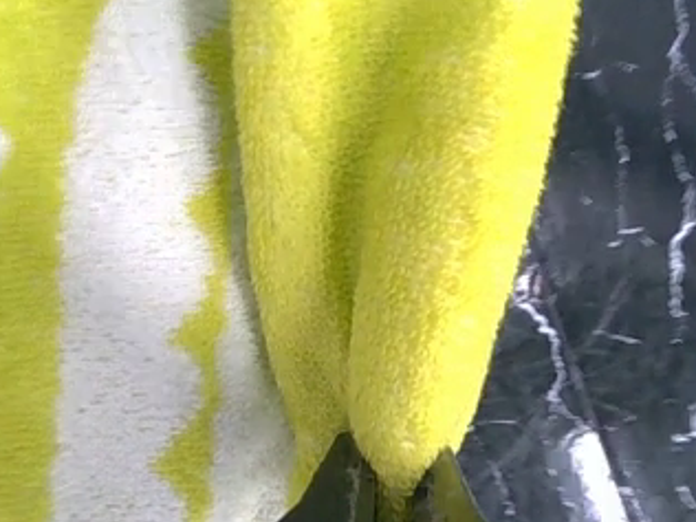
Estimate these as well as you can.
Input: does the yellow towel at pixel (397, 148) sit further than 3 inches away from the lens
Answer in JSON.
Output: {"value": true}
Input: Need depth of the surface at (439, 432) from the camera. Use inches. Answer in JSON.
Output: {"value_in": 4.7}
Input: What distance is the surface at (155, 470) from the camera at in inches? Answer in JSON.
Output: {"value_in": 5.7}
